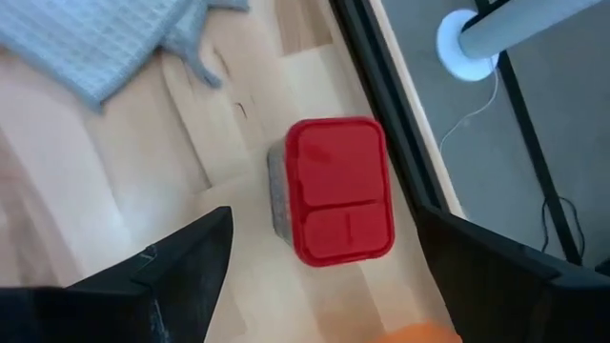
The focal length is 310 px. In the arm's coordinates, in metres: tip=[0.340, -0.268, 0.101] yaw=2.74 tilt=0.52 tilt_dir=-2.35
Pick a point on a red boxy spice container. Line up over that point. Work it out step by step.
Red boxy spice container: at (339, 191)
Going straight down, the gripper lands at: (315, 219)
Offset right in the image ≈ 0.011 m
Offset up in the image ≈ 0.012 m
Image right, in the arm's axes = (cos(yaw), sin(yaw)) = (cos(2.74), sin(2.74)) = (-0.920, 0.391)
Image up, in the arm's axes = (-sin(yaw), cos(yaw)) = (-0.391, -0.920)
Move = offset right · image right + offset up · image up = 0.011 · (-0.920, 0.391) + 0.012 · (-0.391, -0.920) = (-0.015, -0.007) m
New position = tip + move = (0.340, -0.268) + (-0.015, -0.007) = (0.325, -0.275) m
Length of the move = √((-0.015)² + (-0.007)²) = 0.017 m
Lined up before the move (within 0.02 m)? 0.017 < 0.02, so yes
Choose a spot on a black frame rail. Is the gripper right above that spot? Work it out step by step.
Black frame rail: at (382, 105)
Going straight down, the gripper lands at: (315, 219)
Offset right in the image ≈ 0.069 m
Offset up in the image ≈ 0.079 m
Image right, in the arm's axes = (cos(yaw), sin(yaw)) = (cos(2.74), sin(2.74)) = (-0.920, 0.391)
Image up, in the arm's axes = (-sin(yaw), cos(yaw)) = (-0.391, -0.920)
Move = offset right · image right + offset up · image up = 0.069 · (-0.920, 0.391) + 0.079 · (-0.391, -0.920) = (-0.094, -0.046) m
New position = tip + move = (0.340, -0.268) + (-0.094, -0.046) = (0.246, -0.314) m
Length of the move = √((-0.094)² + (-0.046)²) = 0.105 m
Lined up (within 0.02 m)? 0.105 ≥ 0.02, so no
